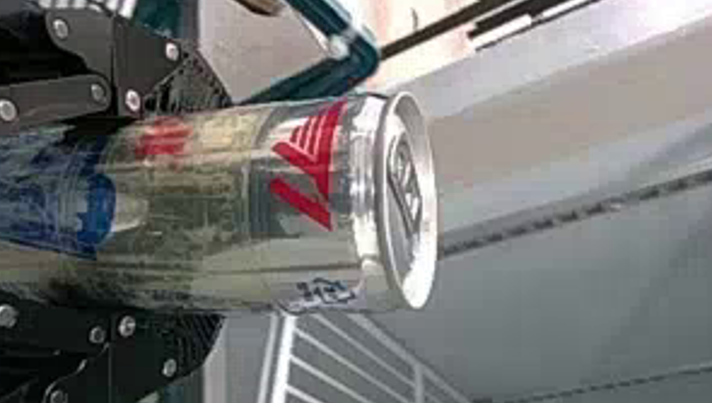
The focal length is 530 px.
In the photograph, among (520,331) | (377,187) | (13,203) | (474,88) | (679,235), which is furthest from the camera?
(520,331)

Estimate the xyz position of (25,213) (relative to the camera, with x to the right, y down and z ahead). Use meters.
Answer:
(-0.083, 0.003, 0.140)

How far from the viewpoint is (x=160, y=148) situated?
0.432 feet

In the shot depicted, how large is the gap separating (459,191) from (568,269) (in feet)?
0.342

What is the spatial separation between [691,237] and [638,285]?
0.187ft

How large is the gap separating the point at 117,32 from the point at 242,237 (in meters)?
0.066

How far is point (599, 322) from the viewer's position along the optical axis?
0.375 meters

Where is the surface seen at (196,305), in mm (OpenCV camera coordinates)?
(-39, 26, 134)

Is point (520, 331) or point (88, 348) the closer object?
point (88, 348)

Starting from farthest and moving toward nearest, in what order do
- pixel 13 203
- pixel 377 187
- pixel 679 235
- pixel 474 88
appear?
pixel 679 235
pixel 474 88
pixel 13 203
pixel 377 187

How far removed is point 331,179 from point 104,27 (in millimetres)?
74

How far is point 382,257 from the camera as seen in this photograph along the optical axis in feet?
0.374

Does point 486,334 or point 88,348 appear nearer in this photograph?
point 88,348

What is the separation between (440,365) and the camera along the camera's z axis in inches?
17.56

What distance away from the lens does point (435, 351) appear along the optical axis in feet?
1.387

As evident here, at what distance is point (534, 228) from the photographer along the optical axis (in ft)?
0.945

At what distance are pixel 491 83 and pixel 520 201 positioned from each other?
71mm

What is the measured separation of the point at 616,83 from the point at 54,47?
0.202 m

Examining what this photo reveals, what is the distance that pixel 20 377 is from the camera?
0.377ft

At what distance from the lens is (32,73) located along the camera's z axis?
0.437 ft

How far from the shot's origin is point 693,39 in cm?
19.8

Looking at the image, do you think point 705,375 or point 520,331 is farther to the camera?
point 705,375

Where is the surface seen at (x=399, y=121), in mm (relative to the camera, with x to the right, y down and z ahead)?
(11, -19, 125)
